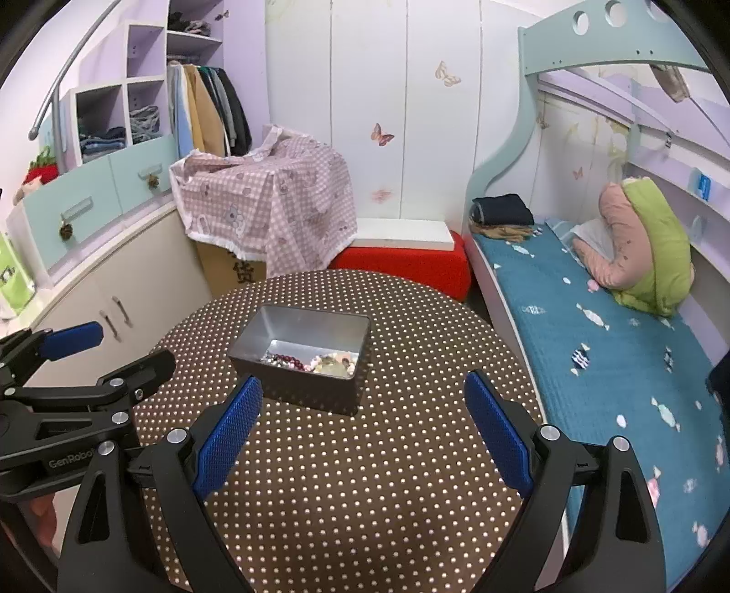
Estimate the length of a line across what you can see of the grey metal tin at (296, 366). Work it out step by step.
Real span ≈ 11.7 cm
Edge pixels: (292, 404), (303, 308)
Span in the image = √((303 − 292)² + (404 − 308)²) = 97 px
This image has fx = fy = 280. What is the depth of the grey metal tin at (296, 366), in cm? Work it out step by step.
Depth = focal length × real span / span in the image = 280 × 11.7 / 97 = 33.8 cm
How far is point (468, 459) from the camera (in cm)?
24.9
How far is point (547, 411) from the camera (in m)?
0.58
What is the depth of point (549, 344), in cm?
74.3
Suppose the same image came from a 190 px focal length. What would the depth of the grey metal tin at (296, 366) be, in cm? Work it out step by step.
Depth = focal length × real span / span in the image = 190 × 11.7 / 97 = 22.9 cm
